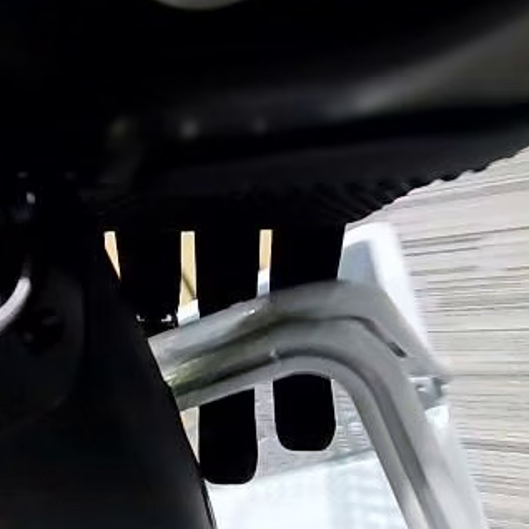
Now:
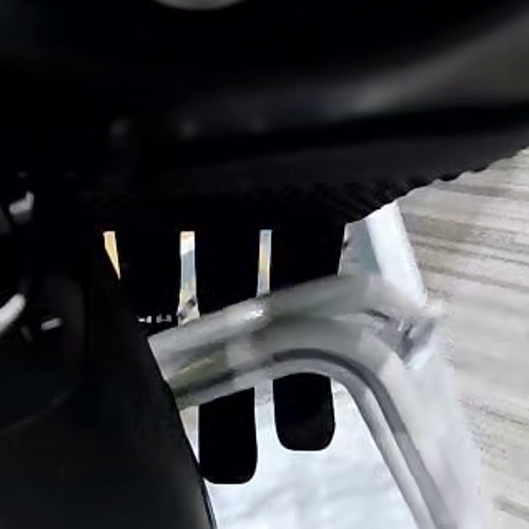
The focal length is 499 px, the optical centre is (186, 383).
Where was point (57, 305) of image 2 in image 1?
on the gripper
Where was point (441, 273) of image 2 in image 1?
hidden
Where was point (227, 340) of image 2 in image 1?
moved
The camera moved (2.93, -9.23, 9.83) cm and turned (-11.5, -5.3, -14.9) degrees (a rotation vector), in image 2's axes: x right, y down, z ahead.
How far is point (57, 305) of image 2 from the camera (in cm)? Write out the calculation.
In image 1: it moves with the camera, so can't triangulate
Depth ≈ 5.6 cm
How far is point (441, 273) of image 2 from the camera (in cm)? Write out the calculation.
In image 1: hidden, so can't triangulate
Depth ≈ 88.3 cm
